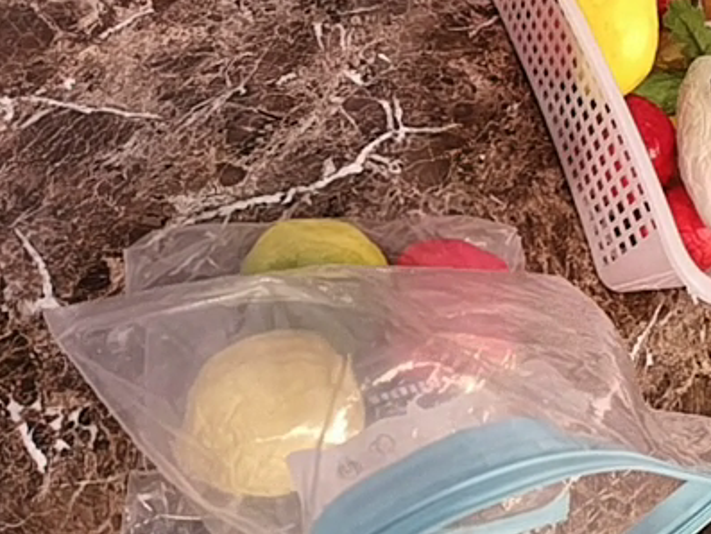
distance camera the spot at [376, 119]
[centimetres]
38.7
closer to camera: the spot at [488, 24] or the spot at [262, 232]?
spot at [262, 232]
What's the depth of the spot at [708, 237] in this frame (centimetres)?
35.6
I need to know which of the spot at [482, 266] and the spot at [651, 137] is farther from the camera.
spot at [651, 137]
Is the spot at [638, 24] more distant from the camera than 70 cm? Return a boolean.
false
